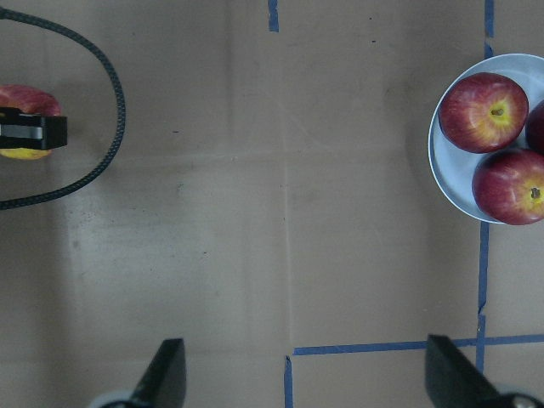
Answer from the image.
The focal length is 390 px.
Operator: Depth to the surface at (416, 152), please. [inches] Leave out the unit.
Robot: 17.6
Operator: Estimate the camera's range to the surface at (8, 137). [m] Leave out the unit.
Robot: 0.326
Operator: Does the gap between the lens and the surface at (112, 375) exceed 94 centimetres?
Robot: nope
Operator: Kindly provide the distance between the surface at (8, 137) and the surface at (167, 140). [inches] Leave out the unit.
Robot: 6.1
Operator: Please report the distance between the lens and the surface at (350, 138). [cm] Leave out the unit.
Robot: 44.4
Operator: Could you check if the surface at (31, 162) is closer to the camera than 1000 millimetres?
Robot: yep
